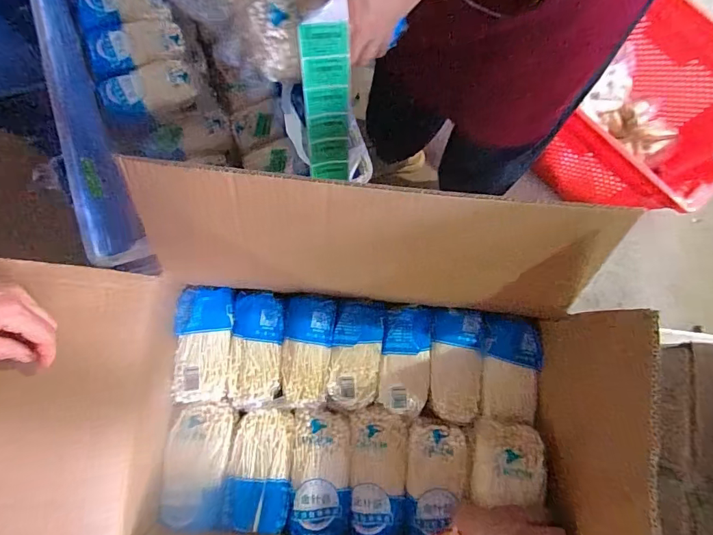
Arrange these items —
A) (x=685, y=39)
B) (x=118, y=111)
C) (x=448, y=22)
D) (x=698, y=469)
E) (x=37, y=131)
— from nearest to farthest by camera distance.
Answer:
(x=698, y=469) < (x=448, y=22) < (x=118, y=111) < (x=685, y=39) < (x=37, y=131)

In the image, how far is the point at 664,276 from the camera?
3.899 feet

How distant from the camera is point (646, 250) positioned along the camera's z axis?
1.188m

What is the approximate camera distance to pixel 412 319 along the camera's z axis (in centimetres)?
59.1

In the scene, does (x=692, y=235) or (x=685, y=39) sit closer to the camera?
(x=685, y=39)

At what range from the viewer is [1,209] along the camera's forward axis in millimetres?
1320

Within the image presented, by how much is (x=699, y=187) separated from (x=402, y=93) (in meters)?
0.658

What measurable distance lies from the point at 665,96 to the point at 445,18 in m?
0.881

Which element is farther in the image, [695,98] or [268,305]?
[695,98]

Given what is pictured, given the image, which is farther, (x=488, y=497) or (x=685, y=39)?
(x=685, y=39)

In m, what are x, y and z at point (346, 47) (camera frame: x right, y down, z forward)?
(-0.010, -0.224, 0.439)

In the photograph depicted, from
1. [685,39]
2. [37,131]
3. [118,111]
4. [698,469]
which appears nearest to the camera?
[698,469]

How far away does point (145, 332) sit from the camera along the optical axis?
506mm

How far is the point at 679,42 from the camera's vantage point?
102.4 cm

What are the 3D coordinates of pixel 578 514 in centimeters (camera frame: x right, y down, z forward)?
(24.7, 27.4, 47.9)

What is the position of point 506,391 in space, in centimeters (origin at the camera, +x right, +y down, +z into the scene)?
(20.1, 16.7, 57.9)

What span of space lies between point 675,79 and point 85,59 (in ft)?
4.291

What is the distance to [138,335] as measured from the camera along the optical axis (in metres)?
0.497

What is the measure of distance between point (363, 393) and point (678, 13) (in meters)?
1.113

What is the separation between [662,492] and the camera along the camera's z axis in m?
0.494

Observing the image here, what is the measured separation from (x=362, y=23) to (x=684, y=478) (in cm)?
60.6

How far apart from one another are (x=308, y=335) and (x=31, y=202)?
1247mm

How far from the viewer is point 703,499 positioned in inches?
18.41
